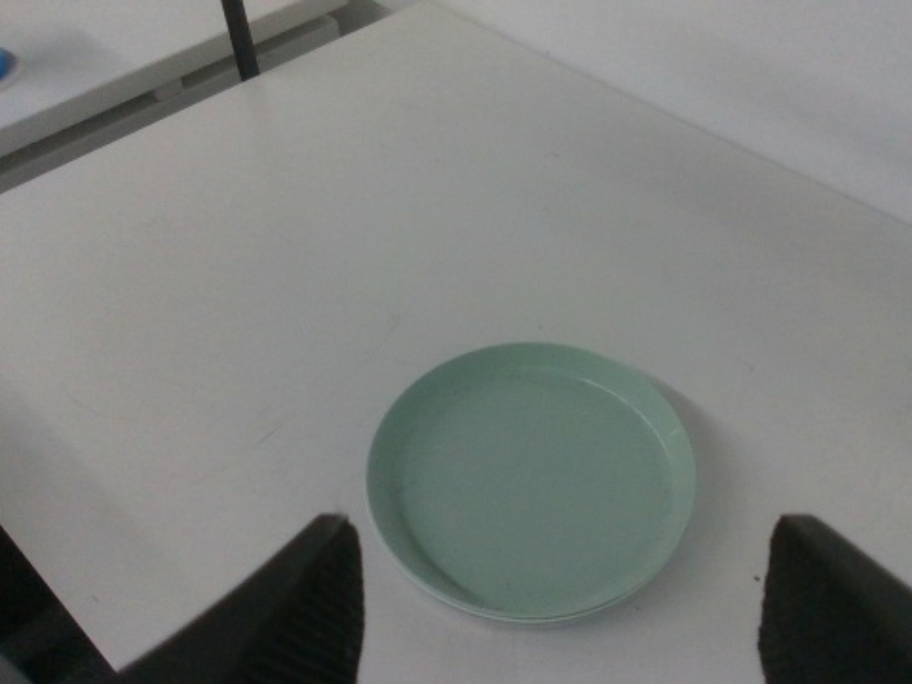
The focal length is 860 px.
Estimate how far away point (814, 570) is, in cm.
10.0
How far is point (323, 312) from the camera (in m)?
0.597
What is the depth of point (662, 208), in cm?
67.3
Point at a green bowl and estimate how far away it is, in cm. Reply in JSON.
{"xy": [532, 462], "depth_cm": 50.6}
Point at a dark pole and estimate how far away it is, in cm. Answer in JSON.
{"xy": [246, 37], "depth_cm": 81.0}
